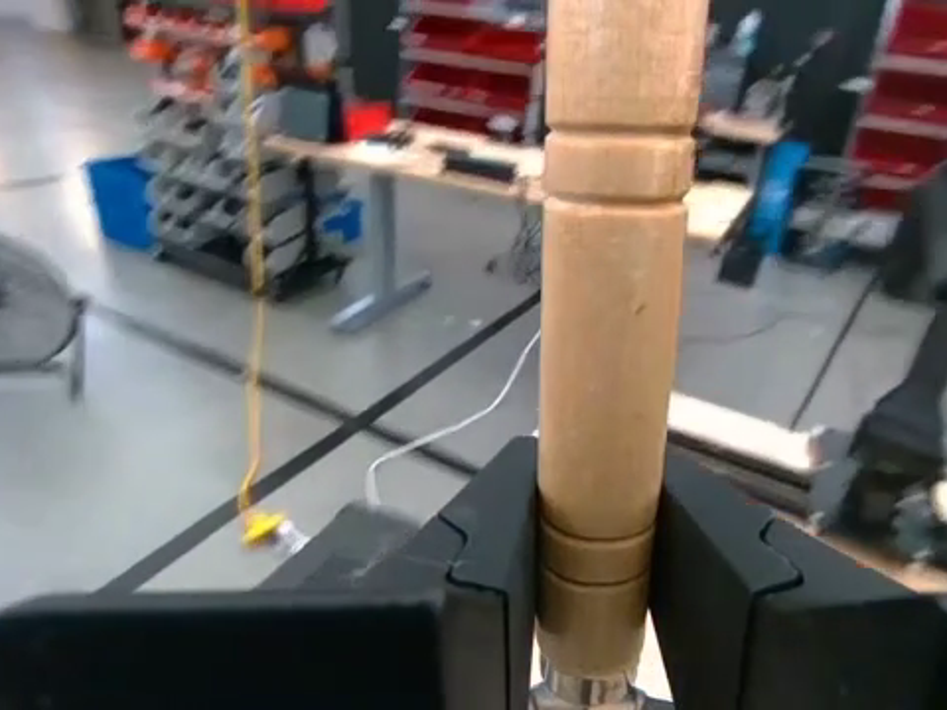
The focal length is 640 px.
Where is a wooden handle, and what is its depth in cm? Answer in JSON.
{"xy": [628, 42], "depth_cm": 6.4}
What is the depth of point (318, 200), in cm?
315.6
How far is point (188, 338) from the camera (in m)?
2.685
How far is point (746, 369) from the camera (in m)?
2.875
